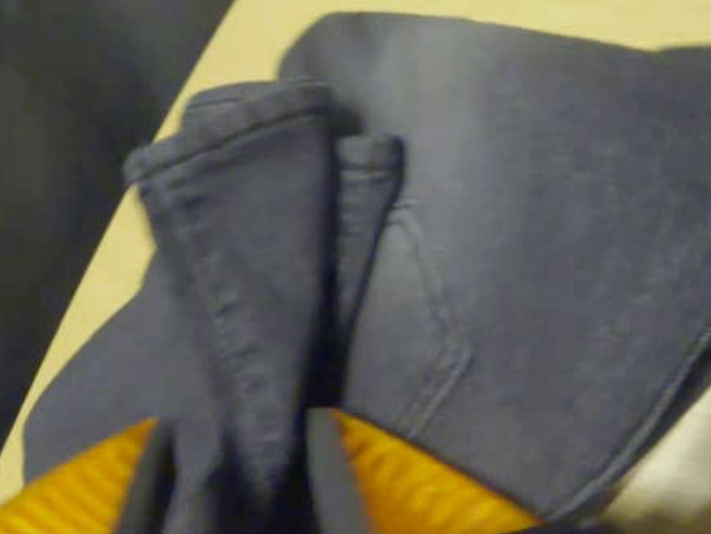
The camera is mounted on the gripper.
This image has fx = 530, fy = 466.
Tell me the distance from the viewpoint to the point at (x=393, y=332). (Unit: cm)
13.1 cm.
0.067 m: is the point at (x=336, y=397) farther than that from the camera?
Yes.
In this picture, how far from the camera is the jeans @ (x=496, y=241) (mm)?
121 mm.
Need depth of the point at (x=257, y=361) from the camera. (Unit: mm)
121 mm.
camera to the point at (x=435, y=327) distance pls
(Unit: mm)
123 mm.
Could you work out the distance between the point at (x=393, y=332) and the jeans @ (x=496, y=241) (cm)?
3.6 cm.
